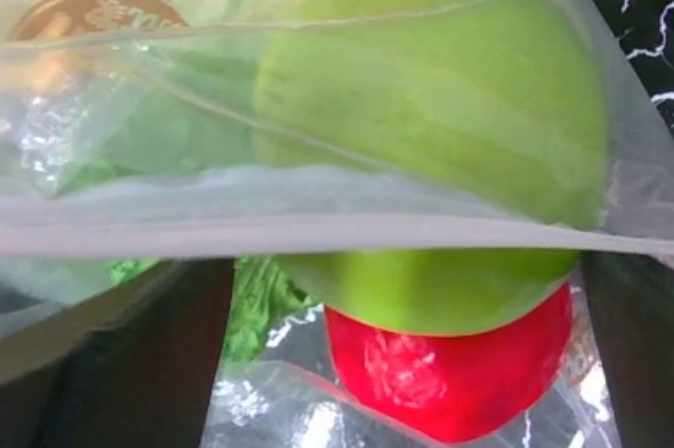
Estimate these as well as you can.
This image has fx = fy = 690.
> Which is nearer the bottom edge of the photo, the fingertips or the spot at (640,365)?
the spot at (640,365)
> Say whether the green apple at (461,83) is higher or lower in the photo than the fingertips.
higher
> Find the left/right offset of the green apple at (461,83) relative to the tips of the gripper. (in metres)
right: 0.011 metres
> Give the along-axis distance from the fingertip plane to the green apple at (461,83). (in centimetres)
~1.2 centimetres
